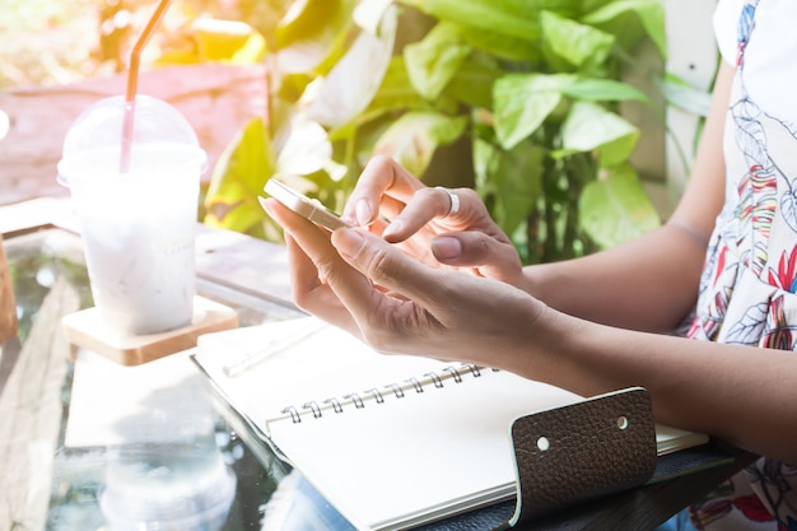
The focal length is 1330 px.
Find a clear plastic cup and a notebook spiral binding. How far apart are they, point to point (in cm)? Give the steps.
Clear plastic cup: pixel (135, 212), depth ≈ 84.7 cm
Notebook spiral binding: pixel (385, 392), depth ≈ 76.0 cm
Gap across the image ≈ 19.3 cm
Depth gap = 84.7 - 76.0 = 8.7 cm
Straight-line distance = sqrt(gap across the image^2 + depth gap^2) = sqrt(19.3^2 + 8.7^2) = 21.2 cm
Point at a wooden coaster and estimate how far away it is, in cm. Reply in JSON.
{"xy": [147, 344], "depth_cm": 86.7}
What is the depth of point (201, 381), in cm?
83.4
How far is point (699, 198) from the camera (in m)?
0.988
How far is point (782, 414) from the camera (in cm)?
73.5
